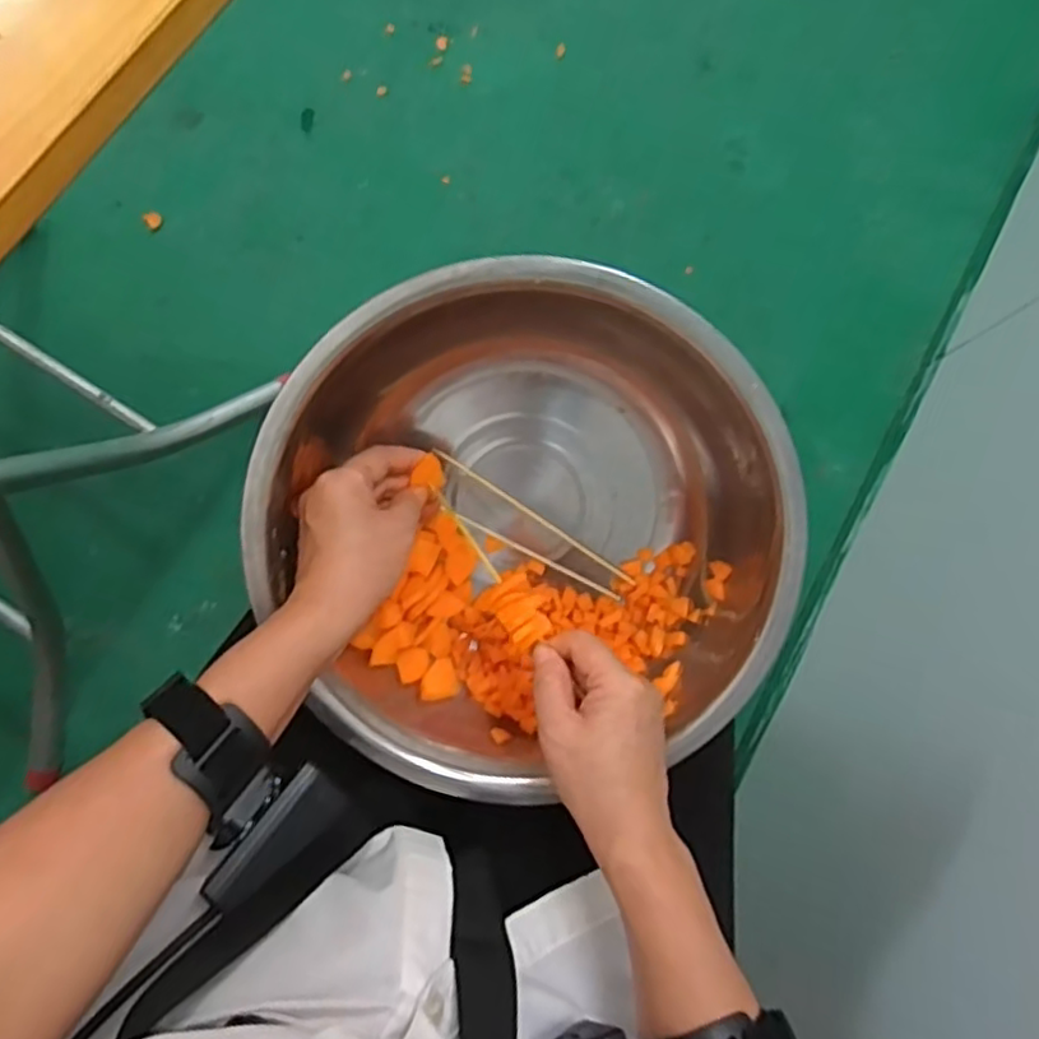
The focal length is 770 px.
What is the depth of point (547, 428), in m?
0.39
